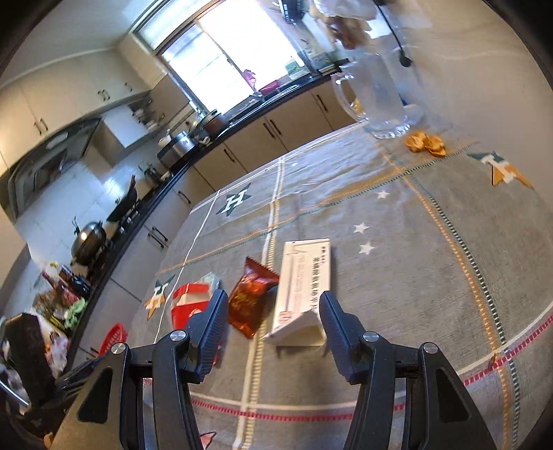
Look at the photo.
What distance separates point (x=261, y=358) from the camera? (Unit: metres) Roughly is fine. Digits only.
0.18

Please give distance of the grey tablecloth near (x=397, y=277) from the white box near (x=304, y=294). (Unit: metres) Roughly is fine. Digits only.
0.09

depth from camera for the white box near (x=304, y=294)
(Unit: metres) Roughly is fine. Digits only.
0.19

